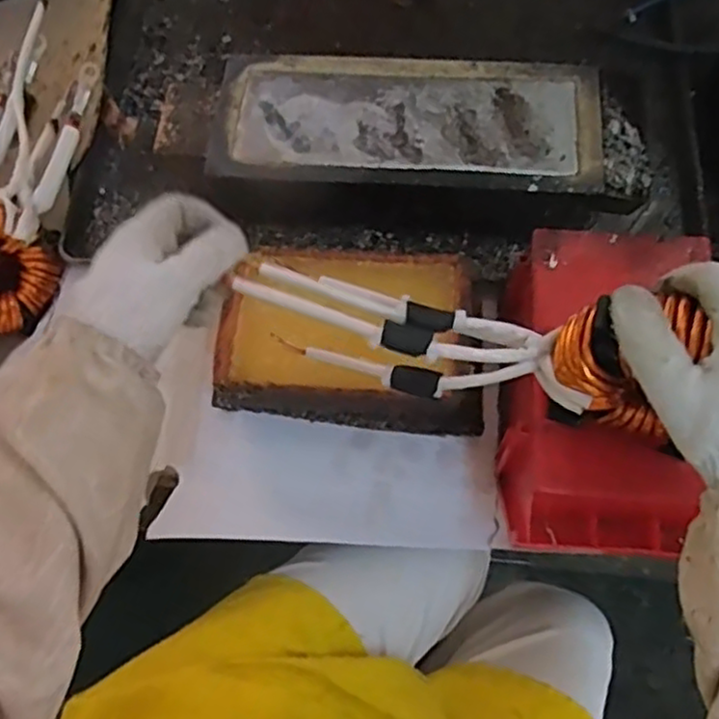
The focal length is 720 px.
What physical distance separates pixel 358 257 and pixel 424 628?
31.6cm

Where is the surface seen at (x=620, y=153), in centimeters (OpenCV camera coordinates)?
(22.5, -17.7, 61.6)

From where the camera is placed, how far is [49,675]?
14.07 inches

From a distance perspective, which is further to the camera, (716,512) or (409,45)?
(409,45)

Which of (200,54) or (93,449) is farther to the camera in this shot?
(200,54)

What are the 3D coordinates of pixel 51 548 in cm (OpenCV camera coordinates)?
(-15.4, 9.5, 35.8)

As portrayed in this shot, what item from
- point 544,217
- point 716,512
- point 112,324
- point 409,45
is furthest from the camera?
point 409,45

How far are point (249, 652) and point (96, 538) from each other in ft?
0.65

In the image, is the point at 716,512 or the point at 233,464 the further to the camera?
the point at 233,464

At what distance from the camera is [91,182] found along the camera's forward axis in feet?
2.37

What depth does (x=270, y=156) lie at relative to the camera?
0.62m

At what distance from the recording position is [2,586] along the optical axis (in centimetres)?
34.5

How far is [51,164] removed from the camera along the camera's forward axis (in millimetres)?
669

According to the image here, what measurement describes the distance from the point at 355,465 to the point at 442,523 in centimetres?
8.5

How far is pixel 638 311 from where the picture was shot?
0.36 meters

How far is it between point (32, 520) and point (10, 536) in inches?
0.46

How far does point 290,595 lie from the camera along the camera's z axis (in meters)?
0.56

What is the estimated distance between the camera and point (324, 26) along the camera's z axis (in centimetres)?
78.9

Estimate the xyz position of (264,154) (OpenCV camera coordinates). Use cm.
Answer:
(-8.3, -17.9, 62.6)

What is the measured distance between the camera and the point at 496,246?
2.202ft

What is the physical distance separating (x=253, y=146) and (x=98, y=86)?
0.612 feet

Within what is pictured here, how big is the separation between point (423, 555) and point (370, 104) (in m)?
0.40

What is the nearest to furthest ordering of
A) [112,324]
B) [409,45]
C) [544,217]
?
[112,324], [544,217], [409,45]
